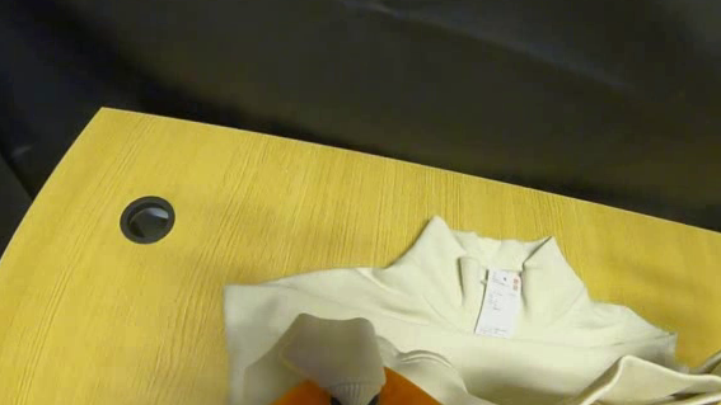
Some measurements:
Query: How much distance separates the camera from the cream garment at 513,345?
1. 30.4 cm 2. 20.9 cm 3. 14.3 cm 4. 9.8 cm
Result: 1.
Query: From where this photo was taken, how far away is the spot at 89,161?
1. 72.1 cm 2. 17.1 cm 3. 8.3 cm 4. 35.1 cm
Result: 4.
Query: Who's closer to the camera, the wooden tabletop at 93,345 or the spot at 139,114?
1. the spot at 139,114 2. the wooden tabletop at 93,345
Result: 2.
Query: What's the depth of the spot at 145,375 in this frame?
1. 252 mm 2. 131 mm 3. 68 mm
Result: 1.
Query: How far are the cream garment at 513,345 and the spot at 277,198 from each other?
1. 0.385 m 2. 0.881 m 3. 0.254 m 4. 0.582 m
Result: 3.
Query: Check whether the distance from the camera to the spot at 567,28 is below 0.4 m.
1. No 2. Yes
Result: 2.
